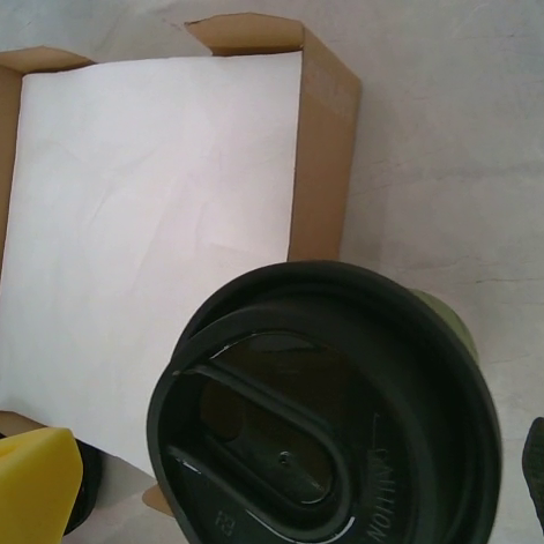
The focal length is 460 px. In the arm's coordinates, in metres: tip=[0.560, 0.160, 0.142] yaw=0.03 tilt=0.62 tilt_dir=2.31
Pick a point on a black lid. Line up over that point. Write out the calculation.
Black lid: at (326, 427)
Going straight down, the gripper lands at: (309, 446)
Offset right in the picture ~ 0.004 m
Offset up in the picture ~ 0.004 m
Picture right, in the arm's axes = (cos(yaw), sin(yaw)) = (cos(0.03), sin(0.03)) = (1.000, 0.030)
Picture up, in the arm's axes = (-sin(yaw), cos(yaw)) = (-0.030, 1.000)
Move = offset right * picture right + offset up * picture up = 0.004 * (1.000, 0.030) + 0.004 * (-0.030, 1.000) = (0.004, 0.004) m
Goal = tip + move = (0.560, 0.160) + (0.004, 0.004) = (0.564, 0.164) m
Distance to move = sqrt(0.004**2 + 0.004**2) = 0.006 m
Lined up to begin with (within 0.02 m)? 0.006 < 0.02, so yes
